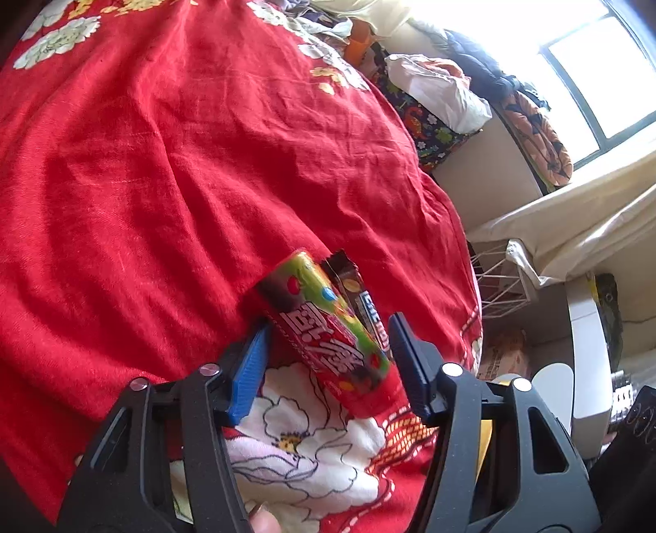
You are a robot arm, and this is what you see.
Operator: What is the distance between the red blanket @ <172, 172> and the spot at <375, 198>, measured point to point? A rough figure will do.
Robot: 140 millimetres
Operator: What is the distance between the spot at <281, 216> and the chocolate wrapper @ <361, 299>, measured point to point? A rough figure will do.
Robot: 63 millimetres
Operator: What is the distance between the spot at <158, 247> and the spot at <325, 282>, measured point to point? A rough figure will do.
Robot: 73 millimetres
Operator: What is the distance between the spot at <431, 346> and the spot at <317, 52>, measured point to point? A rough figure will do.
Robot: 324 millimetres
